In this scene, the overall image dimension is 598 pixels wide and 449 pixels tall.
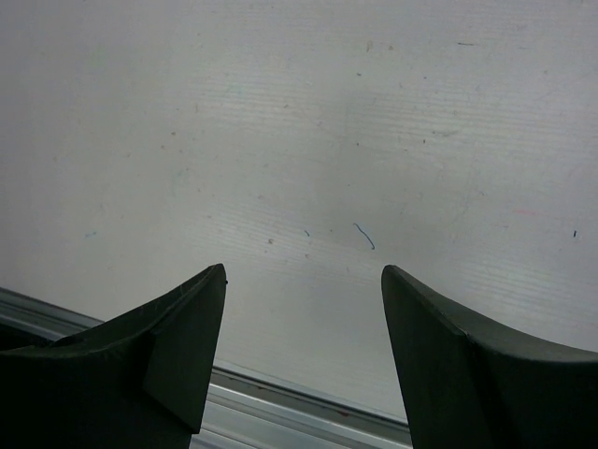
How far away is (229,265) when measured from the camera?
309 mm

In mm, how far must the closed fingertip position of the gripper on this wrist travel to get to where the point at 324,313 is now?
150

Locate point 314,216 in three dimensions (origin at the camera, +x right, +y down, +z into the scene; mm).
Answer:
(6, -11, 283)

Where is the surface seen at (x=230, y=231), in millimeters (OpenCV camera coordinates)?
(-63, 1, 304)

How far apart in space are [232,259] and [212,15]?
0.194 meters

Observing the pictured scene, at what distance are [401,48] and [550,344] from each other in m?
0.230

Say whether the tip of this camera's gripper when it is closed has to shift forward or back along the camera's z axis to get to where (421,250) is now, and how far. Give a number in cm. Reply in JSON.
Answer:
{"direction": "forward", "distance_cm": 11.5}

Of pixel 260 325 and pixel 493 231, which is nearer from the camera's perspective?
pixel 493 231

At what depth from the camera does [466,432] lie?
0.242 feet

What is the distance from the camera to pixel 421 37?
246 mm

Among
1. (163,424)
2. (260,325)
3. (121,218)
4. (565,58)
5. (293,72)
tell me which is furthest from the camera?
(121,218)

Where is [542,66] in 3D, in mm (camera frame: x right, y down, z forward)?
(149, -103, 229)

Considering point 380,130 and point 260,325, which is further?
point 260,325

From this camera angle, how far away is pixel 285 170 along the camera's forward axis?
11.21 inches

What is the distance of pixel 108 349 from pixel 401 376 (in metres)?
0.092

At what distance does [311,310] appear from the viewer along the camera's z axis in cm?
29.4

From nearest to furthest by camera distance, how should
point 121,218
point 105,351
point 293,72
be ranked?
point 105,351 < point 293,72 < point 121,218

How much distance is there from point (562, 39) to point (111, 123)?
1.137ft

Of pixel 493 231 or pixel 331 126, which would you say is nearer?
pixel 493 231

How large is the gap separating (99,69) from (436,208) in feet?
1.011

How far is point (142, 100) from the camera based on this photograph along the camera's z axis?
0.312m

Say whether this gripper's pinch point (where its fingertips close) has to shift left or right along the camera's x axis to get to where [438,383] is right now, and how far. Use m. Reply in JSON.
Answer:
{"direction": "right", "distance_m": 0.033}

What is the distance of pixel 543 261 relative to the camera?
243 millimetres

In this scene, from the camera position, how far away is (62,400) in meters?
0.054

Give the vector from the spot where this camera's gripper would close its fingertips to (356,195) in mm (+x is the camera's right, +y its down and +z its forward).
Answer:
(38, -43, 123)

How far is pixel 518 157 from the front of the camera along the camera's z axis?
0.785 feet

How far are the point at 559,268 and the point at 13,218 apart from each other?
48.8cm
